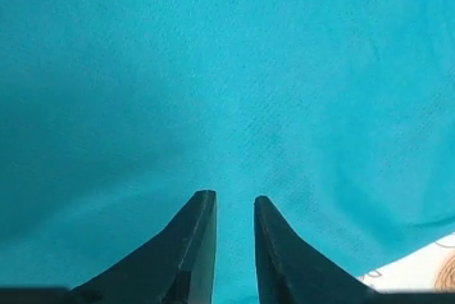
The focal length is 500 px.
Which side would I find the teal cloth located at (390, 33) on relative to my fingers, left or right?
1: right 2: left
1
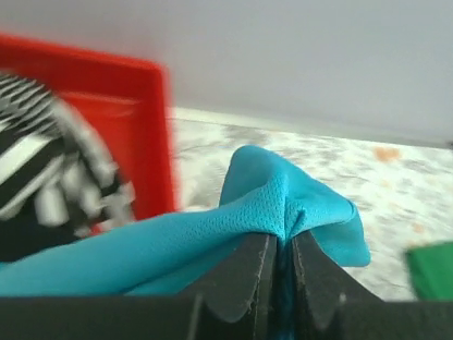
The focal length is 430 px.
Which side would I find the teal cloth located at (157, 255) on relative to my fingers, left or right?
1: right 2: left
2
